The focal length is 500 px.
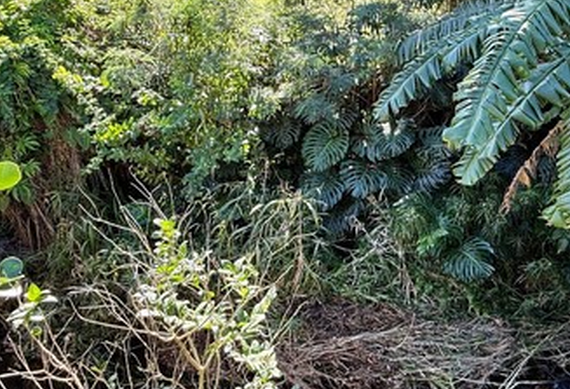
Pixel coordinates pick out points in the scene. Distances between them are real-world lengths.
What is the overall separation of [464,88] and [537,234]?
1.47m

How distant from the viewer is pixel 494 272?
129 inches

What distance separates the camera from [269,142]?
3.99 meters

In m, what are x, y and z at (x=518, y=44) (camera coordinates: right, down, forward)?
(1.11, -0.71, 2.24)

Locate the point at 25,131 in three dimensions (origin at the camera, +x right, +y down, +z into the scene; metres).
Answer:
(-1.74, -0.43, 3.82)

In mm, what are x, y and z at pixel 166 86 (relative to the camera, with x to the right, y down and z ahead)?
(-805, -768, 3778)

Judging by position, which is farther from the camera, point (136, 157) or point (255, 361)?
point (136, 157)

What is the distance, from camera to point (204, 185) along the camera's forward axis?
389 cm

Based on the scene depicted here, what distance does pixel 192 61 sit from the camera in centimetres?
356

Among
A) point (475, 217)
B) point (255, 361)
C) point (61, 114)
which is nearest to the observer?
point (255, 361)

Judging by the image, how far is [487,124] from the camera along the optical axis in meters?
2.19

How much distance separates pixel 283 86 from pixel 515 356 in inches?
95.2

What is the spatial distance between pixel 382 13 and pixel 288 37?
0.74 metres

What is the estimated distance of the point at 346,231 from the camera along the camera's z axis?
3.75 metres

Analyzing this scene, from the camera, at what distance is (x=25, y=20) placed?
12.3 ft

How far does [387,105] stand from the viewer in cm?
291

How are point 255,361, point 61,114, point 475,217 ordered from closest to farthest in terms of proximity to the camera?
point 255,361 → point 475,217 → point 61,114

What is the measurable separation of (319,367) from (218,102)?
189 cm

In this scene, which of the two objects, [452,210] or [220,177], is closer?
[452,210]

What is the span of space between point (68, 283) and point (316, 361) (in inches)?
73.2

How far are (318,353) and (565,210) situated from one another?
171 cm

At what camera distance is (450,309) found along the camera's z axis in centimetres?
325
